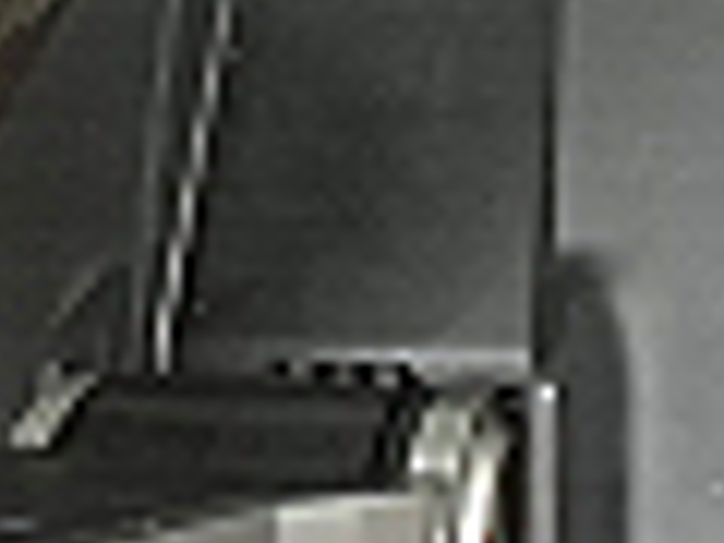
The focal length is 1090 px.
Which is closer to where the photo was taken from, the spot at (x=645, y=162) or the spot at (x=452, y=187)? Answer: the spot at (x=645, y=162)
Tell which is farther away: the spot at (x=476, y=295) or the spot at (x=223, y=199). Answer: the spot at (x=223, y=199)
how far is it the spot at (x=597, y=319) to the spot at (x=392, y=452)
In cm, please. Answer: 9 cm
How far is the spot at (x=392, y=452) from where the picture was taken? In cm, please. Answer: 34 cm
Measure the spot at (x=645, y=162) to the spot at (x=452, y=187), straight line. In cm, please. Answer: 11 cm
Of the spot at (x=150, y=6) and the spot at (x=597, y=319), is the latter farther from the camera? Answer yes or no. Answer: no
